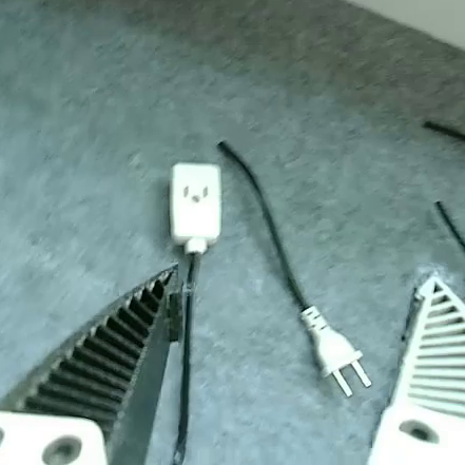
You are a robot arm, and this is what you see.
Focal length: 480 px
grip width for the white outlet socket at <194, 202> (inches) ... 1.2
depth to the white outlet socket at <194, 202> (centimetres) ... 28.5
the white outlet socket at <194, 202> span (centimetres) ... 5.3
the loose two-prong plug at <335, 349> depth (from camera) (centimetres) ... 26.9
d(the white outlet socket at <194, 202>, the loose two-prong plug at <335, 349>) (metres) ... 0.117
